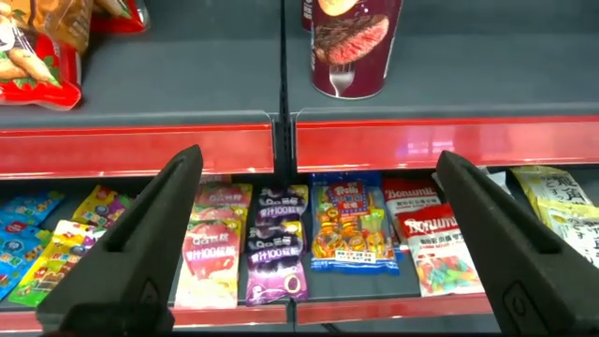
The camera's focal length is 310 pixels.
[INFO] pixel <376, 201> camera depth: 63.2 centimeters
[INFO] depth at pixel <233, 122>: 23.0 centimeters
[INFO] measured distance pixel <225, 125> to pixel <376, 201>: 46.8 centimeters
[INFO] pixel <462, 196>/pixel <225, 125> farther from lens: Pixel <225, 125>
[INFO] pixel <133, 187> camera depth: 69.2 centimeters
[INFO] pixel <462, 196> → pixel <562, 105> length: 20.9 centimeters
[INFO] real distance pixel <557, 82> to pixel <133, 187>: 75.1 centimeters
[INFO] sensor-to-pixel <557, 82> distance: 26.6 centimeters
